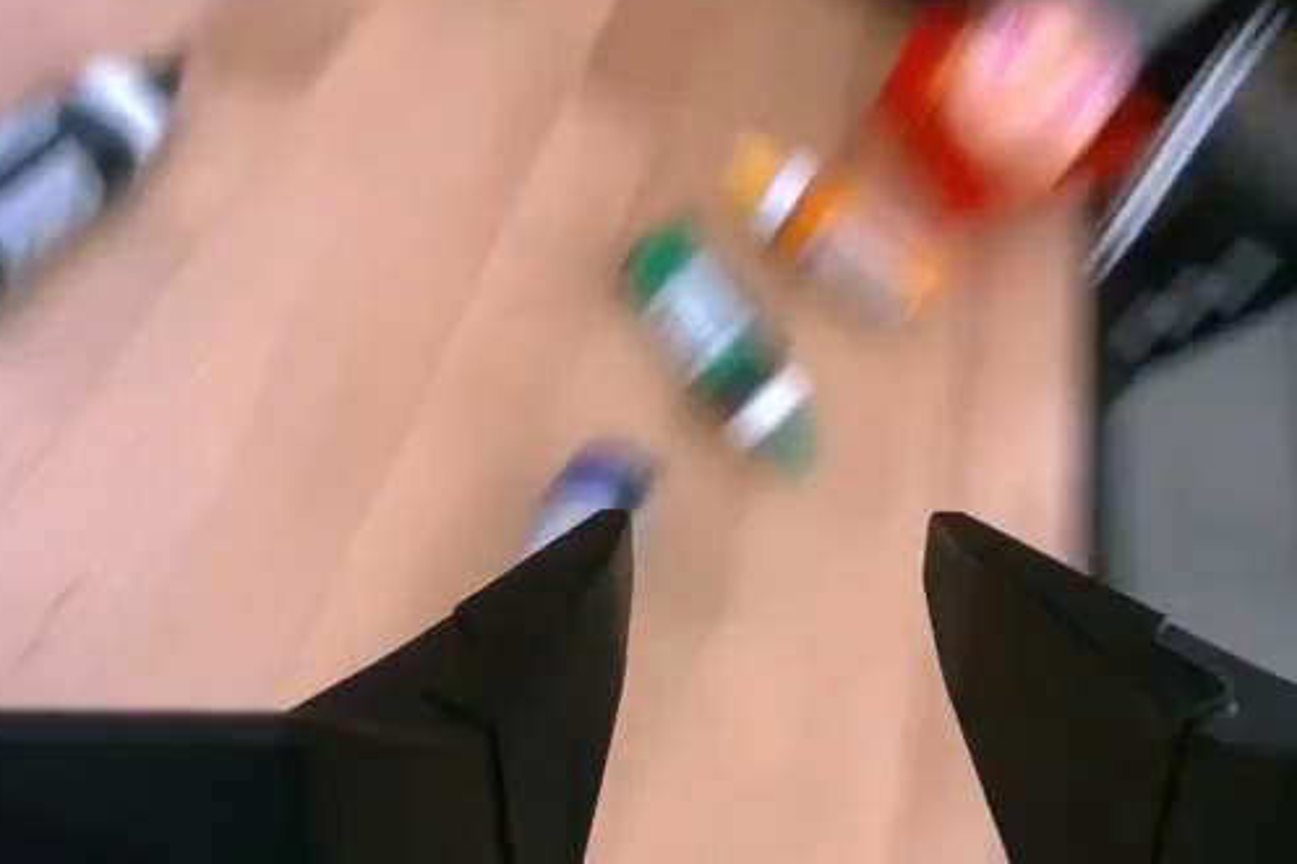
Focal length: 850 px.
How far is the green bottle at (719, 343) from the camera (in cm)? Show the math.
Real size ≈ 12.4 cm
Opposite edges: (642, 237), (809, 465)
Size in the image = sqrt((809 - 642)^2 + (465 - 237)^2) = 283 px
Distance from the camera = focal length * real size / size in the image = 850 * 12.4 / 283 = 37.2 cm
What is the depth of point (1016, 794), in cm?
8.2
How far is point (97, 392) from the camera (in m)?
0.270
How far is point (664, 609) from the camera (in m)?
0.327
